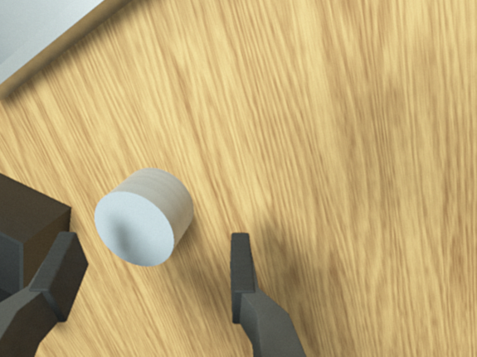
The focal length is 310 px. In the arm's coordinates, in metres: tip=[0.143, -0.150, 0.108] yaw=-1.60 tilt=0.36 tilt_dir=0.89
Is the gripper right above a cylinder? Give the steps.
Cylinder: at (144, 216)
Where the gripper would land: (193, 197)
Error right in the picture ≈ -0.016 m
Error up in the picture ≈ 0.004 m
Picture right, in the arm's axes = (cos(yaw), sin(yaw)) = (cos(-1.60), sin(-1.60)) = (-0.029, -1.000)
Picture up, in the arm's axes = (-sin(yaw), cos(yaw)) = (1.000, -0.029)
Move = error right × picture right + error up × picture up = -0.016 × (-0.029, -1.000) + 0.004 × (1.000, -0.029) = (0.004, 0.016) m
New position = tip + move = (0.143, -0.150) + (0.004, 0.016) = (0.147, -0.134) m
Distance to move = √(0.004² + 0.016²) = 0.016 m
Lined up (within 0.02 m)? 0.016 < 0.02, so yes
